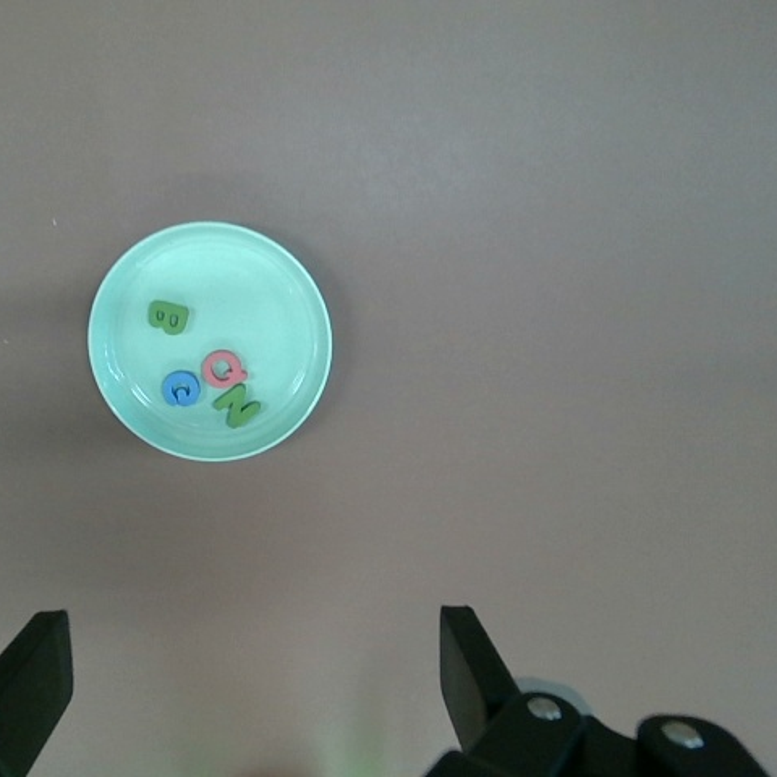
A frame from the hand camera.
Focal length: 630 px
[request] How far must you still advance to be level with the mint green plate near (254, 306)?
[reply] 373mm
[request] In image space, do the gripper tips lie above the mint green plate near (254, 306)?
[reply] No
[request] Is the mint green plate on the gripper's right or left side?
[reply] Left
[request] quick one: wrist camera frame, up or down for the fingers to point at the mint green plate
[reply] Up
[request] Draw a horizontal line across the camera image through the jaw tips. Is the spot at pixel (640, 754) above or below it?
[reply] Below
